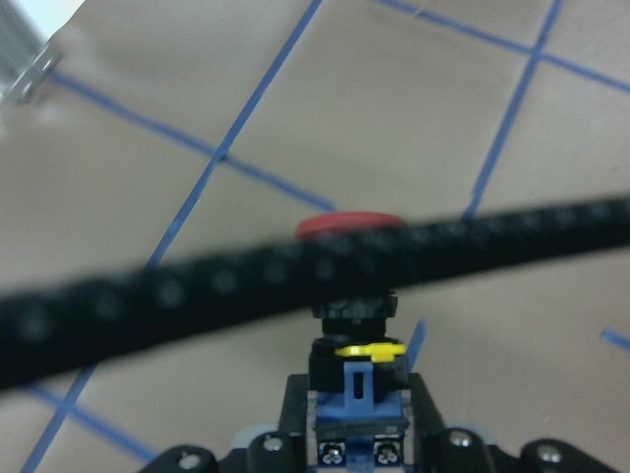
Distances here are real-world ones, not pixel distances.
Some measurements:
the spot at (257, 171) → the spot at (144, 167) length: 11.1 centimetres
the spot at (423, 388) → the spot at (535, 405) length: 27.4 centimetres
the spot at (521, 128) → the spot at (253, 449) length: 43.0 centimetres
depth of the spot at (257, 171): 43.9 centimetres
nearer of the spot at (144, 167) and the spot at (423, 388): the spot at (423, 388)
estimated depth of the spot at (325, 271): 14.3 centimetres
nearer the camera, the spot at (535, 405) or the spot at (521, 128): the spot at (535, 405)
